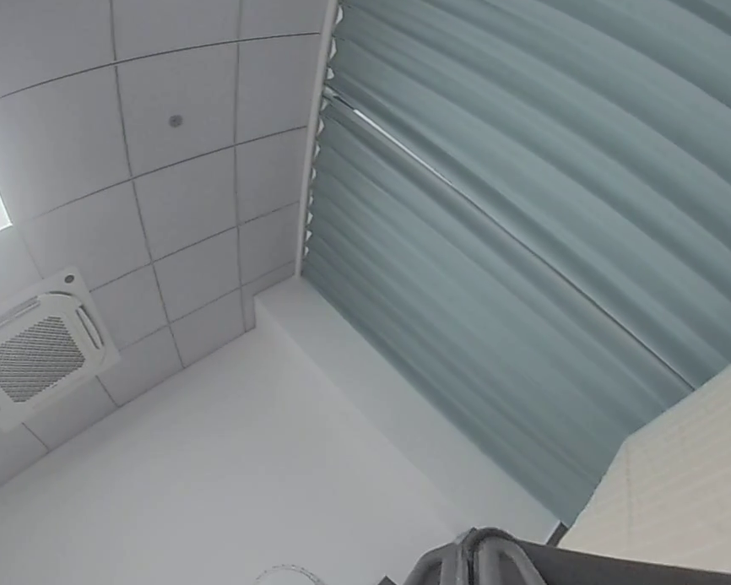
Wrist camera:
In this picture, how far from the camera is point x=264, y=314? (in m)
=> 3.6
Estimate the true distance between point x=264, y=314 and point x=699, y=160. (in m)
=> 3.1
Less than 2 meters from the camera: is that where point x=699, y=160 is?
=> yes
Work out how far point x=704, y=444 is from the camera's viewpoint. (in m)
=> 0.9
Point x=607, y=271 or point x=271, y=285, farther from camera?
=> point x=271, y=285
Camera-to-point x=589, y=334 range? (in m)
=> 1.9
From where this photo was taken, how far away is point x=506, y=176? (in m)
=> 1.9
